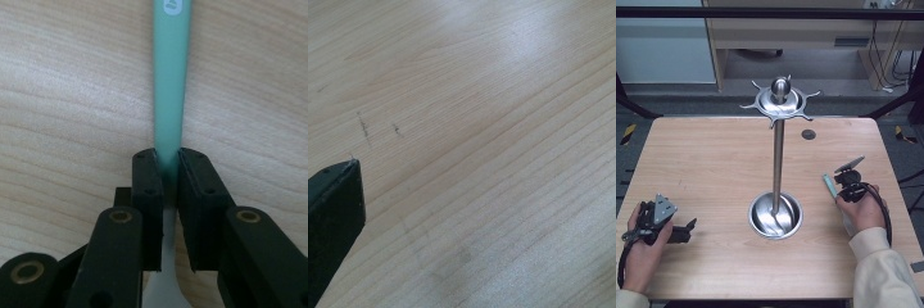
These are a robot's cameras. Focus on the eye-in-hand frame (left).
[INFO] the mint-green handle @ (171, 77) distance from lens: 9 centimetres
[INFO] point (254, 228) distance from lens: 7 centimetres
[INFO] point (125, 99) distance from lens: 12 centimetres
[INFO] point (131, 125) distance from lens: 12 centimetres
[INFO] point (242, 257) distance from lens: 6 centimetres
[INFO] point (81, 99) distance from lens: 12 centimetres
